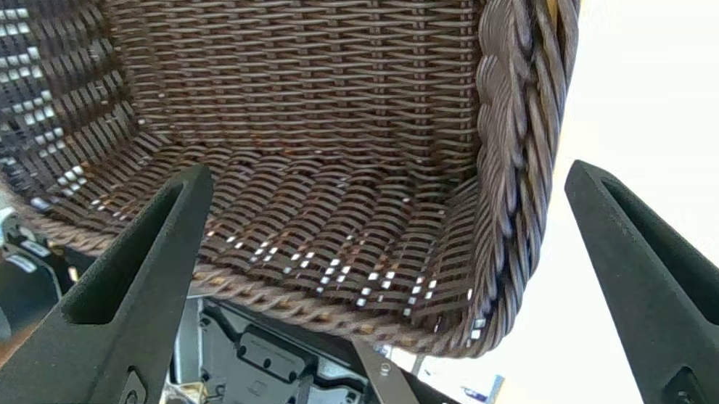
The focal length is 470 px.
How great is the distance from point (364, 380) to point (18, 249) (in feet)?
1.42

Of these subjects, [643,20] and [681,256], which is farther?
[643,20]

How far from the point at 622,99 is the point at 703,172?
7.0 centimetres

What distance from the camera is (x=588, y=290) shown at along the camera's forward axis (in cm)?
36.0

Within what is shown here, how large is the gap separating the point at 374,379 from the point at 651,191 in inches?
10.63

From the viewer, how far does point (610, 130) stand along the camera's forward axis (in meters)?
0.31

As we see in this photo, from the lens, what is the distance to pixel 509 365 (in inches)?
16.13

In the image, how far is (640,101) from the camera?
30.1 cm

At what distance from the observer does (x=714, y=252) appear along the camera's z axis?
0.32m

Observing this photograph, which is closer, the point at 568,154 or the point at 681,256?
the point at 681,256

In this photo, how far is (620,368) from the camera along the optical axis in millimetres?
372

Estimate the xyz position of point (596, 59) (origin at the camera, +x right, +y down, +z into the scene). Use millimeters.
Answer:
(151, -91, 301)

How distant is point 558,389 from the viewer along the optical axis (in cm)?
39.9

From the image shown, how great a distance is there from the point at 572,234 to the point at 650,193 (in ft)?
0.19

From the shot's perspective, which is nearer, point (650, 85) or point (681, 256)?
point (681, 256)

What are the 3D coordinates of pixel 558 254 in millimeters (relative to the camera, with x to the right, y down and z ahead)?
(150, 39, 358)

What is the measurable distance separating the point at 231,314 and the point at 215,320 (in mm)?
23

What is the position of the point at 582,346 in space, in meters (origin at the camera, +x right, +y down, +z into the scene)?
(0.177, 0.115, 0.377)

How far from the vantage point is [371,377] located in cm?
42.5

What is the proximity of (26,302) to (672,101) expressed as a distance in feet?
2.06

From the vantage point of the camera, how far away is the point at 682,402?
0.08 metres
